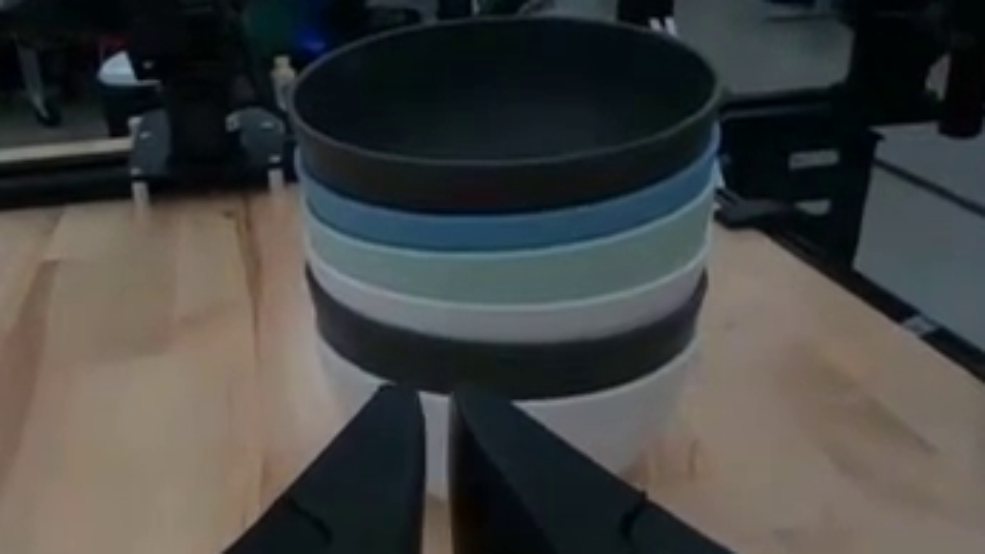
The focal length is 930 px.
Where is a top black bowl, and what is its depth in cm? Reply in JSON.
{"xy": [521, 112], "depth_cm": 38.5}
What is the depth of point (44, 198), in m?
0.75
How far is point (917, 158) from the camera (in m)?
3.35
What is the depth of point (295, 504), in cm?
7.4
